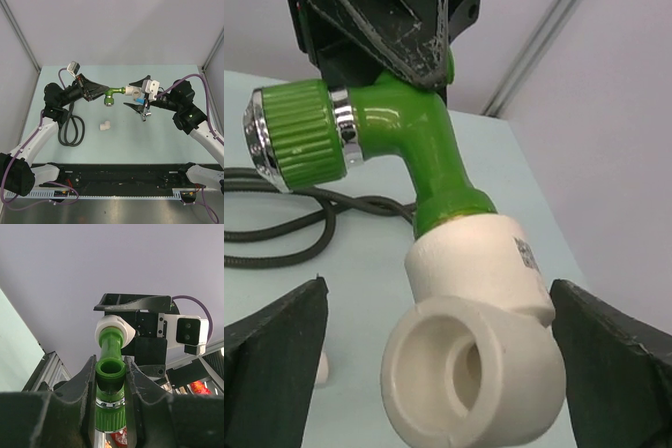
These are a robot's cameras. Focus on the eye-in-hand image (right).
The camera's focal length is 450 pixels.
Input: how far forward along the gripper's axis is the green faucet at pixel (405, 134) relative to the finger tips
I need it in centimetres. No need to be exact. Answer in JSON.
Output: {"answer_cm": 5}
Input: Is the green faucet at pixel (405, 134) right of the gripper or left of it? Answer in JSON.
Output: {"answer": "left"}
